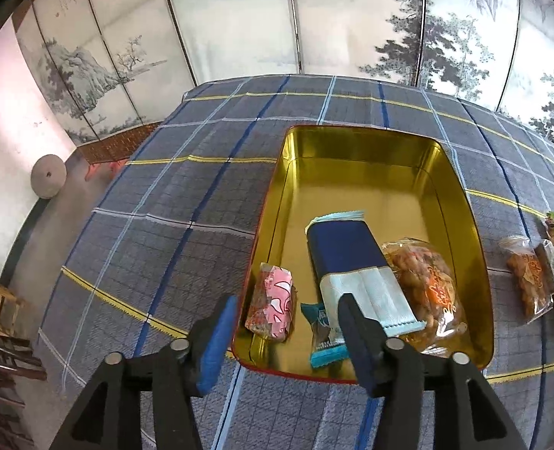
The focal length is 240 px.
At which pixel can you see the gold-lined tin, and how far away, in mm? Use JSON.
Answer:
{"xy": [365, 161], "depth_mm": 263}

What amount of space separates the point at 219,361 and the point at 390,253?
0.142 meters

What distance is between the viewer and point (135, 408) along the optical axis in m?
0.047

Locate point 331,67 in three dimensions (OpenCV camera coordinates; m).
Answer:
(0.219, -0.662, 0.812)

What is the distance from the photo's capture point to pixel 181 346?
6.8cm

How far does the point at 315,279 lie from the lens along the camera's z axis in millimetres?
192

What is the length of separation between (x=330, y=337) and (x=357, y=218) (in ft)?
0.376

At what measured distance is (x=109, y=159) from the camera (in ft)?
4.897

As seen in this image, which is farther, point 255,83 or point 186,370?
point 255,83

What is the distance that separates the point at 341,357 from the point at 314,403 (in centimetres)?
4.7

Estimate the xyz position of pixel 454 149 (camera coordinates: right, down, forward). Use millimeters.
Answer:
(264, -118, 269)

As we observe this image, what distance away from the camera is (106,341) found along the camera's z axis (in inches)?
6.93

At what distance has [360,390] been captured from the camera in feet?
0.437

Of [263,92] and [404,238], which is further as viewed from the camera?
[263,92]

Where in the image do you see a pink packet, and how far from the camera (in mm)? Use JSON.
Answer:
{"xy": [274, 303], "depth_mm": 151}

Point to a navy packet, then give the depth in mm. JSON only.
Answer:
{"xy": [349, 257], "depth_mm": 164}

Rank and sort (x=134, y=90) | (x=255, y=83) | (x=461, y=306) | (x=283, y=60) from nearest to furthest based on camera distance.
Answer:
(x=461, y=306)
(x=255, y=83)
(x=283, y=60)
(x=134, y=90)

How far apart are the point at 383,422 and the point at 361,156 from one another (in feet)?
0.870

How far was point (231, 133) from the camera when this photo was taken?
0.345 metres

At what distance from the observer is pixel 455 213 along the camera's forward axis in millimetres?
177
